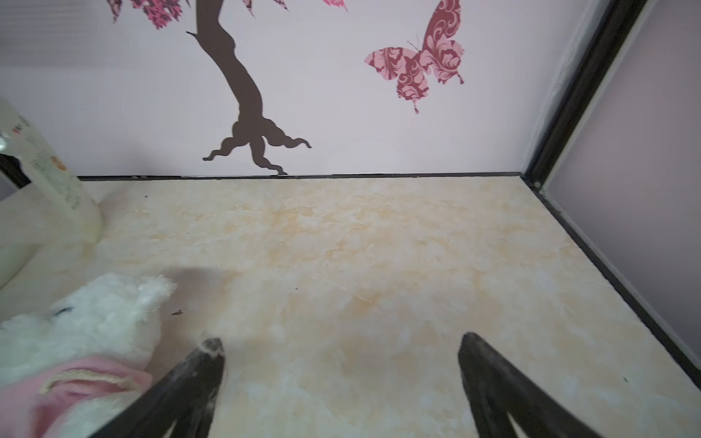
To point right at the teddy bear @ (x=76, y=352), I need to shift 0.219 metres to the left and 0.107 metres down.
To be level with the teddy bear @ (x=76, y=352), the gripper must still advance 0.074 metres.
